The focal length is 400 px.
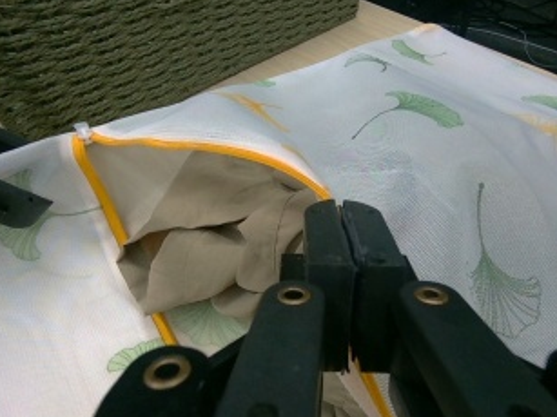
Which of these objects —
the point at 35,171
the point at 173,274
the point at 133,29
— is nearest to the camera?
the point at 173,274

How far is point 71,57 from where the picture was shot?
281 mm

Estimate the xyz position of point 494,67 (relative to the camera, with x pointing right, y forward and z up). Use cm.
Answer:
(21.8, 38.2, 14.2)

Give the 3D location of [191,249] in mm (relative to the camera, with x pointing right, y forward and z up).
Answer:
(-44, 206, -21)

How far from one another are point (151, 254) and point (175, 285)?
0.030 metres

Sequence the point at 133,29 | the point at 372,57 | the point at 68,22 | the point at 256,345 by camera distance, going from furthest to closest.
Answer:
the point at 372,57 → the point at 133,29 → the point at 68,22 → the point at 256,345

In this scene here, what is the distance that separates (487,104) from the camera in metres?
0.340

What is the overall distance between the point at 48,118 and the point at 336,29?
0.309 metres

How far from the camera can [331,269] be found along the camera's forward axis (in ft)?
0.254

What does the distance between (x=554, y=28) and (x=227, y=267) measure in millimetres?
2078

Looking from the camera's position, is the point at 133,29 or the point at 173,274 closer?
the point at 173,274

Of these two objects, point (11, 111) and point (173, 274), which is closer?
point (173, 274)

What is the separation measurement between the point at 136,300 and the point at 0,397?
0.257 ft

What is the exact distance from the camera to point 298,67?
0.394m

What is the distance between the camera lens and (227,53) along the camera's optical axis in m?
0.369

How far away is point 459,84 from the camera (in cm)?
36.6

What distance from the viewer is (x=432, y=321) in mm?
62

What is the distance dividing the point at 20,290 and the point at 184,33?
22.4 centimetres

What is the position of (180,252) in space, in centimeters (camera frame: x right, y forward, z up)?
(-5.0, 20.6, -2.3)

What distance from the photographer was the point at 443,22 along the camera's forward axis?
164.0 cm

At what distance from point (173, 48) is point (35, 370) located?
0.817 ft

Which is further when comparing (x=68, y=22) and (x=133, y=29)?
(x=133, y=29)

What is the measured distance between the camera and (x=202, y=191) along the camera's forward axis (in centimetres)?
21.4
